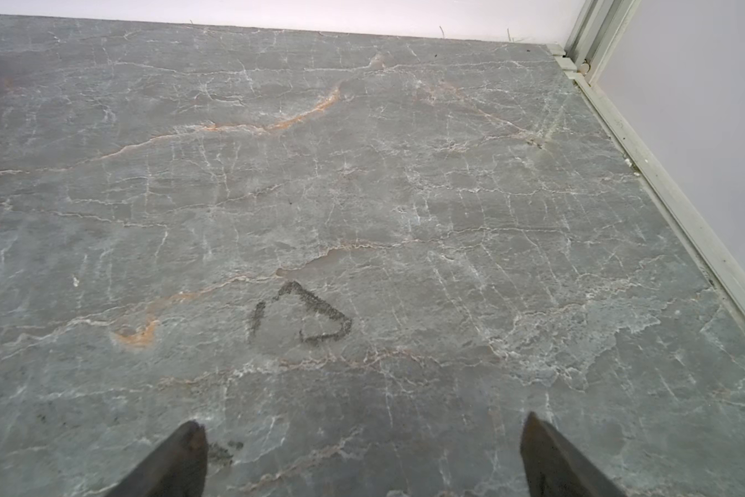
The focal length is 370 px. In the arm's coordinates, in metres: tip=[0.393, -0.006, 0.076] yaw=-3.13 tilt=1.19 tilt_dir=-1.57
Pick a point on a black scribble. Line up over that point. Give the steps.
Black scribble: pixel (298, 313)
Going straight down, the gripper lands at: (353, 489)
Offset right in the image ≈ -0.028 m
Offset up in the image ≈ 0.069 m
Image right, in the arm's axes = (cos(yaw), sin(yaw)) = (cos(-3.13), sin(-3.13)) = (-1.000, -0.012)
Image up, in the arm's axes = (-sin(yaw), cos(yaw)) = (0.012, -1.000)
Move = offset right · image right + offset up · image up = -0.028 · (-1.000, -0.012) + 0.069 · (0.012, -1.000) = (0.029, -0.069) m
Goal = tip + move = (0.393, -0.006) + (0.029, -0.069) = (0.422, -0.075) m
Distance to move = √(0.029² + (-0.069)²) = 0.075 m
Lined up before moving (within 0.02 m)? 0.075 ≥ 0.02, so no
